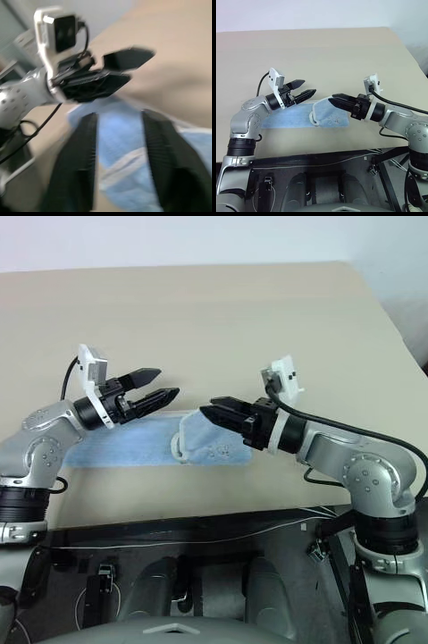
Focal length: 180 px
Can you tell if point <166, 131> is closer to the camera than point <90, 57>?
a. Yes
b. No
a. Yes
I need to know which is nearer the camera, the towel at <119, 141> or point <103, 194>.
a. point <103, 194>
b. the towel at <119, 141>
a. point <103, 194>
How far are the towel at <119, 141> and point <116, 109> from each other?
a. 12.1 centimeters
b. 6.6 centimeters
b. 6.6 centimeters
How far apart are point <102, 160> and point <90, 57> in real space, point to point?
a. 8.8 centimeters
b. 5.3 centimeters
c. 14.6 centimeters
c. 14.6 centimeters
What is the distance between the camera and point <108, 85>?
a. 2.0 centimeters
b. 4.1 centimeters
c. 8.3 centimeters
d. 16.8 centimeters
d. 16.8 centimeters
